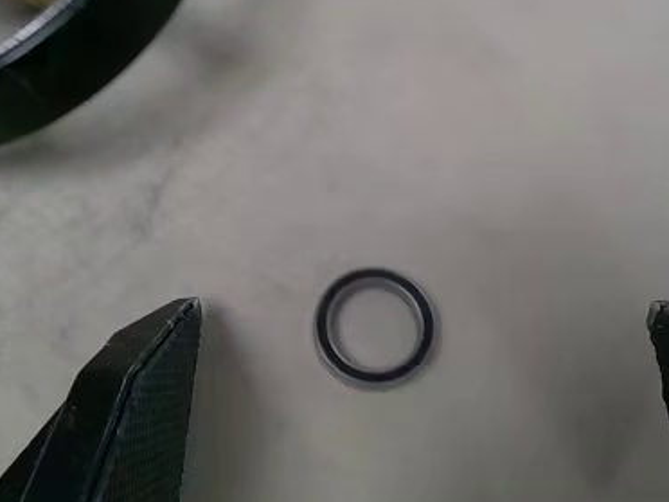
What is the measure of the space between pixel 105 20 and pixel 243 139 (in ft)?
0.11

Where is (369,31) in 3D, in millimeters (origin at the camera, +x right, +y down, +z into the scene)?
(6, -40, 128)

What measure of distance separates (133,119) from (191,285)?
32mm

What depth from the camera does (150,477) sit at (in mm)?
80

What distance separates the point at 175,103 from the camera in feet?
0.41

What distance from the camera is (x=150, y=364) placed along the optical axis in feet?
0.27

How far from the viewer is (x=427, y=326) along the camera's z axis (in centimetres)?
11.1

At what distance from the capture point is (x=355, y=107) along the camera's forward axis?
124mm

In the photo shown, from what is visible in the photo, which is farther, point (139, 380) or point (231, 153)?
point (231, 153)

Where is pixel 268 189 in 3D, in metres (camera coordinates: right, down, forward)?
(-0.011, -0.010, 0.119)

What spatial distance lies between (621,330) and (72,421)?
78 millimetres

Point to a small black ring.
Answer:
(373,326)

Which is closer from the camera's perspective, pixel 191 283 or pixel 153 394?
pixel 153 394

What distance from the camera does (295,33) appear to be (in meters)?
0.13

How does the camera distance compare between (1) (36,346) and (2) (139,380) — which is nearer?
(2) (139,380)

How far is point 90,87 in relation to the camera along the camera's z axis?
9.9 centimetres

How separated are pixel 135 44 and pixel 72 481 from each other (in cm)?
6.0

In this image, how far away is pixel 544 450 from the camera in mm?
103
